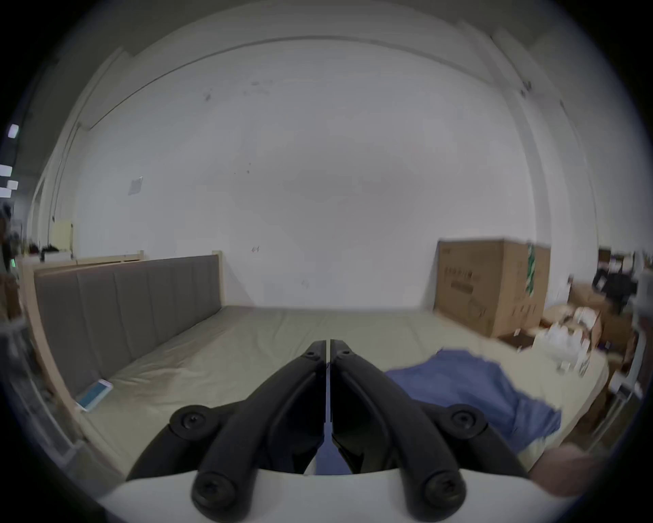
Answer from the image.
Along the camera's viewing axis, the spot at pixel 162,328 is 60.7 centimeters out.
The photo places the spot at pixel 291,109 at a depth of 116.6 centimeters.
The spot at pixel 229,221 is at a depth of 121.1 centimeters.
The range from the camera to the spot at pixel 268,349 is 69.7 centimeters.
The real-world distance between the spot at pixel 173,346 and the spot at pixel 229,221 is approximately 88.8 centimeters.
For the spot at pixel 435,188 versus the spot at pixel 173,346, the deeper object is the spot at pixel 435,188.
